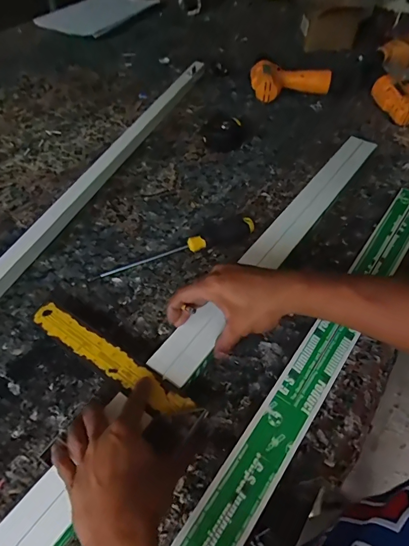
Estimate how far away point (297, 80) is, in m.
0.832
